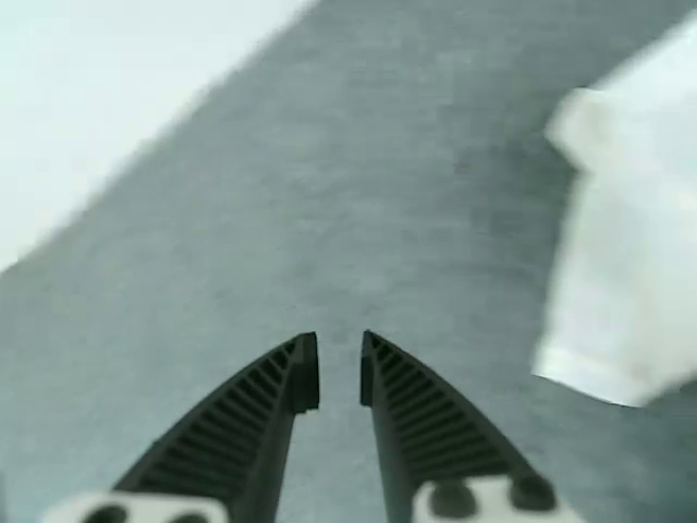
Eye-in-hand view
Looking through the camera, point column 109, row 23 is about 382 mm away.
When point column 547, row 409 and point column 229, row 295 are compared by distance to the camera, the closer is point column 547, row 409.
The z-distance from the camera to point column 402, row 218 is 355 mm.
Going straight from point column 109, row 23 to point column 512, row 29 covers 303 mm.
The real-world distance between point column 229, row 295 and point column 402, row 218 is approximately 159 mm.
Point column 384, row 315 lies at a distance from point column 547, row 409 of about 117 mm.
